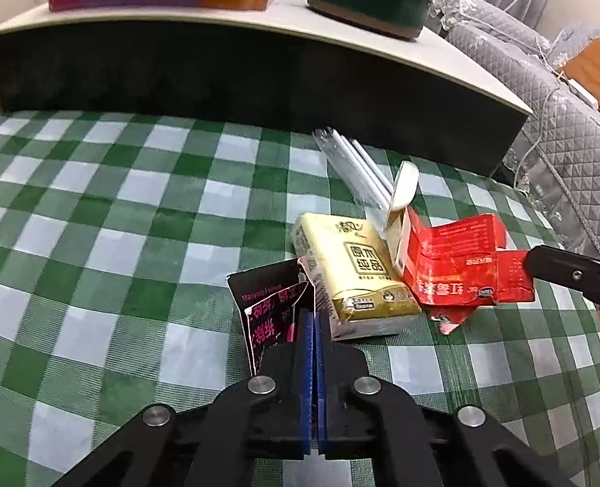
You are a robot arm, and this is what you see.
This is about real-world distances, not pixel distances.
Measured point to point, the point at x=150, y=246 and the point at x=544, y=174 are 100.2 cm apart.
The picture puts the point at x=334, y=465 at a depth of 13.2 cm.
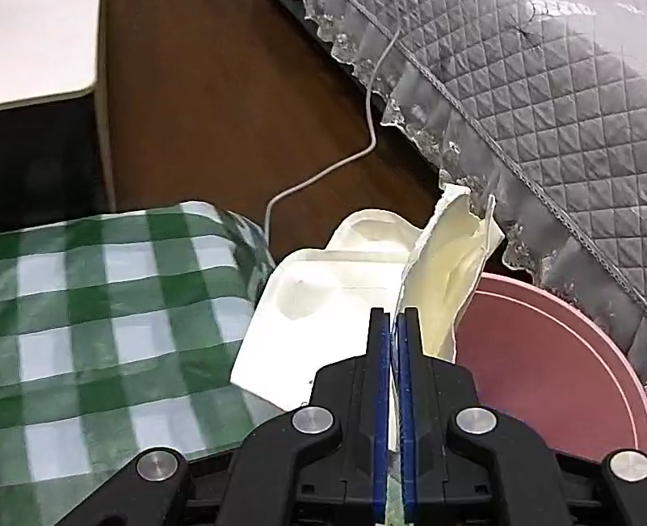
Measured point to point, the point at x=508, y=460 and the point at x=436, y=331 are 6.2 cm apart.
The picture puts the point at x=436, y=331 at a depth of 13.0 cm.
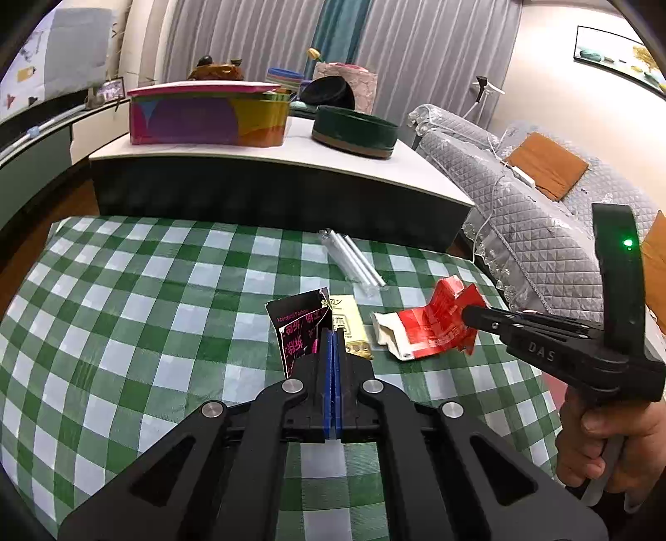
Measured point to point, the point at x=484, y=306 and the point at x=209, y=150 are 34.2 cm apart.
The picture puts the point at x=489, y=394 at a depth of 21.4 cm.
